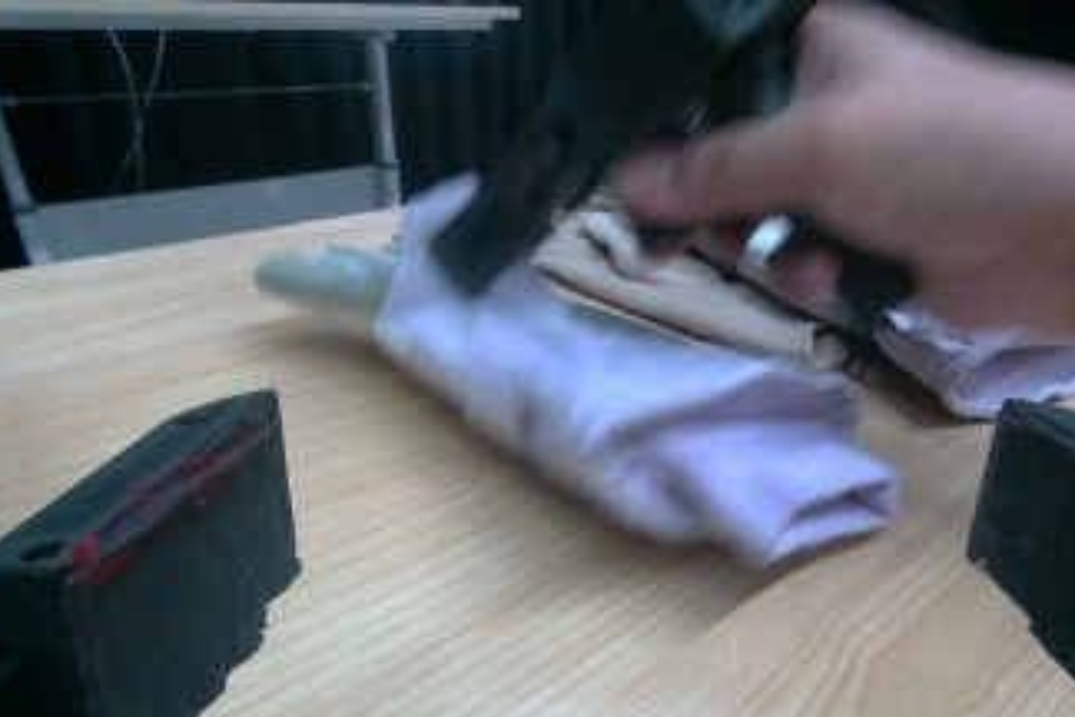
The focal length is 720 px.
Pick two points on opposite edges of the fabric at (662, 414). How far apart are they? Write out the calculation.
Actual size ≈ 17.8 cm
Edges: (395, 273), (873, 526)
Size in pixels = sqrt((873 - 395)^2 + (526 - 273)^2) = 541 px
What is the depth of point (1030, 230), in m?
0.16
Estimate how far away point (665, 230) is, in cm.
23.1
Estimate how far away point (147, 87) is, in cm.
152.1
